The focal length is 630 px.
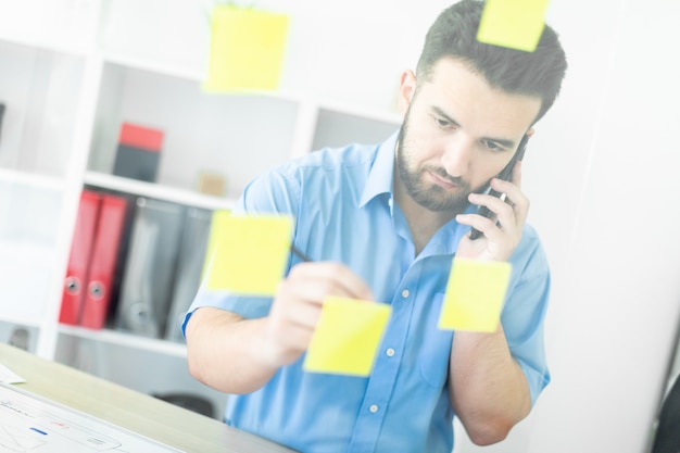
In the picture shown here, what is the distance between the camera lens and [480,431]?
899 millimetres

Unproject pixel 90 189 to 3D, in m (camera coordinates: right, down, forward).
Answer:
(-0.58, -0.09, 1.45)

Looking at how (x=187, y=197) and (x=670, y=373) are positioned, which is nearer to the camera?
(x=670, y=373)

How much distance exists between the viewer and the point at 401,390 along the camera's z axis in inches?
33.2

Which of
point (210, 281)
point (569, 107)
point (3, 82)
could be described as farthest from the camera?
point (3, 82)

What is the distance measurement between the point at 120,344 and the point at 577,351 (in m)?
1.00

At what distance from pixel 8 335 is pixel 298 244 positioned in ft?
2.63

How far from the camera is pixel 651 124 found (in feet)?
2.99

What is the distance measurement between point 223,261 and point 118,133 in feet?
2.43

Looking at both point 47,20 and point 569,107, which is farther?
point 47,20

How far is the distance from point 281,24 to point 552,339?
1.95ft

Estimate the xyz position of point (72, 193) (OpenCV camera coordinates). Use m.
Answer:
(-0.60, -0.07, 1.42)

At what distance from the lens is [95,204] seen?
1.41 meters

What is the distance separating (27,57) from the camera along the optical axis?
125 cm

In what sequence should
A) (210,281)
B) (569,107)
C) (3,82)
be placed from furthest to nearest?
(3,82), (569,107), (210,281)

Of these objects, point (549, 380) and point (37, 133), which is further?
point (37, 133)

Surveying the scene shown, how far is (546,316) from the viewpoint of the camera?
3.06 feet

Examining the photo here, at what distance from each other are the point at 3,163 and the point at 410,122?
96 centimetres

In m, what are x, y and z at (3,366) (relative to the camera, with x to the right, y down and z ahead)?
(-0.47, 0.19, 0.87)

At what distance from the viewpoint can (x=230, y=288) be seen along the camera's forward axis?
0.72 m

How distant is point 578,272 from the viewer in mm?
934

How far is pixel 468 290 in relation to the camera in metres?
0.79

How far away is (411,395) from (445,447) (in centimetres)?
11
